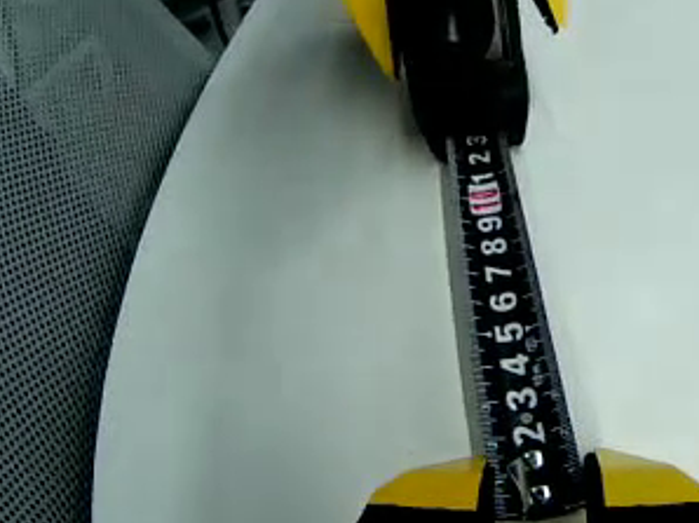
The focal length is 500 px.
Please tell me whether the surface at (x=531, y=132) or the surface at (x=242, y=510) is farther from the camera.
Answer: The surface at (x=531, y=132) is more distant.
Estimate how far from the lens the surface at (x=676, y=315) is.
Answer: Roughly 5.0 in.
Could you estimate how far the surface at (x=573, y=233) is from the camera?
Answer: Roughly 6.1 in from the viewpoint.
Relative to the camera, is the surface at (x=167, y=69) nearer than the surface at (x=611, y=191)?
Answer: no
